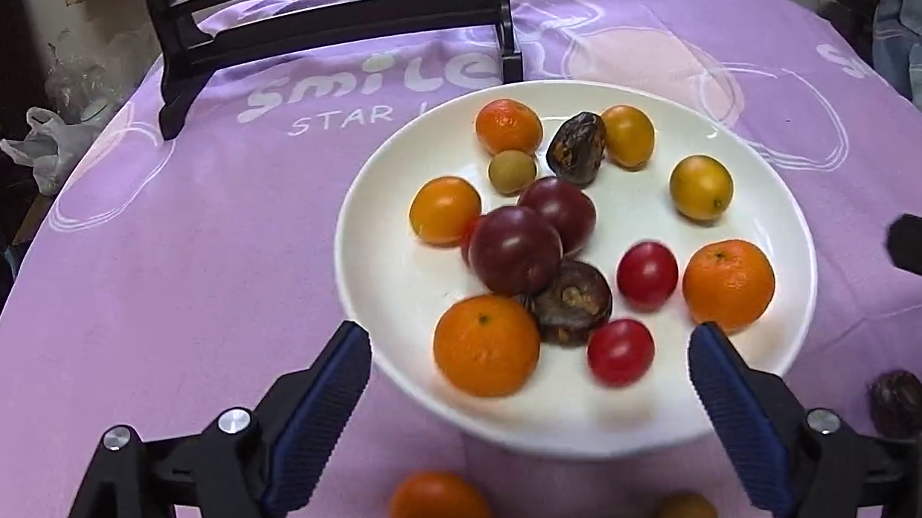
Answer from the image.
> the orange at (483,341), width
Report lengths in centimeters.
4 cm
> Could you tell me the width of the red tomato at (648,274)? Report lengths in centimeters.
3 cm
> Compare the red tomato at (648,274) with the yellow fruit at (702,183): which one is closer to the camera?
the red tomato
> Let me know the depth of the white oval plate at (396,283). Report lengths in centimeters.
23 cm
